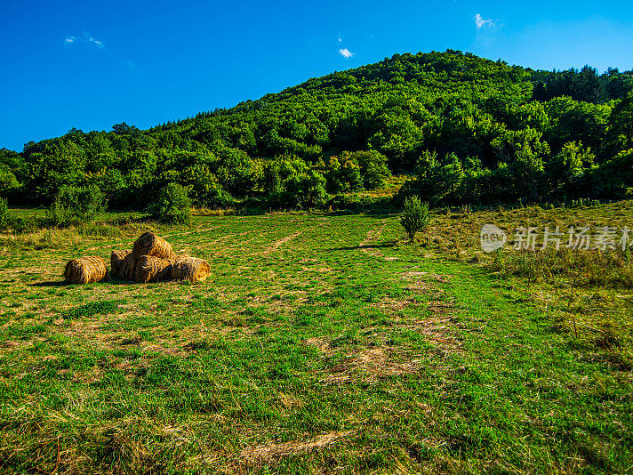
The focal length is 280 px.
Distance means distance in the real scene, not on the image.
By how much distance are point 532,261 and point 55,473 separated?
55.0 ft

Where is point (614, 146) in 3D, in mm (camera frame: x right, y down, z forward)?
(50906, -15536, 47173)

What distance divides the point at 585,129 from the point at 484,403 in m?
86.1

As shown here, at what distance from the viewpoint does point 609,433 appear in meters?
3.79

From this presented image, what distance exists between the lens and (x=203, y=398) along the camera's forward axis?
4904 millimetres

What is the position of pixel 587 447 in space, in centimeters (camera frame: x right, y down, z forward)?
(346, 269, 354)

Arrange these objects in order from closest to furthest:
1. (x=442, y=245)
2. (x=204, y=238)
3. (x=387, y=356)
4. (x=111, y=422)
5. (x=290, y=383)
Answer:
1. (x=111, y=422)
2. (x=290, y=383)
3. (x=387, y=356)
4. (x=442, y=245)
5. (x=204, y=238)

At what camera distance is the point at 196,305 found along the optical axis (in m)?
10.3

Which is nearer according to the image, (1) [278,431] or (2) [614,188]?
(1) [278,431]

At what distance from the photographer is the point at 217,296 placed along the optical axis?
37.3ft

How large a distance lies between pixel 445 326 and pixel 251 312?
19.8 ft

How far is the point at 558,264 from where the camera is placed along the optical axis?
12.6 metres

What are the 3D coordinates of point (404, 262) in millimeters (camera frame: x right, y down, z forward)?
(5197, 1495, 16466)

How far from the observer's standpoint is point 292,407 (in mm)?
4613

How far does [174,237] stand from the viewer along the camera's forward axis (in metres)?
29.9

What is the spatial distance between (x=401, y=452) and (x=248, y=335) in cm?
498

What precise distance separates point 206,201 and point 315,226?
28.3 meters

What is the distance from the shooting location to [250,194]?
60847mm

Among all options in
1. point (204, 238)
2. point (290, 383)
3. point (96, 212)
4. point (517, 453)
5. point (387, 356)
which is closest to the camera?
point (517, 453)

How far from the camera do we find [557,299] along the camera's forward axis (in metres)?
9.19

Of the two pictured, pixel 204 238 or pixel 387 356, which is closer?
pixel 387 356

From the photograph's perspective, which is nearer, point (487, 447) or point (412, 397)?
point (487, 447)

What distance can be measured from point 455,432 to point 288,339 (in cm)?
430
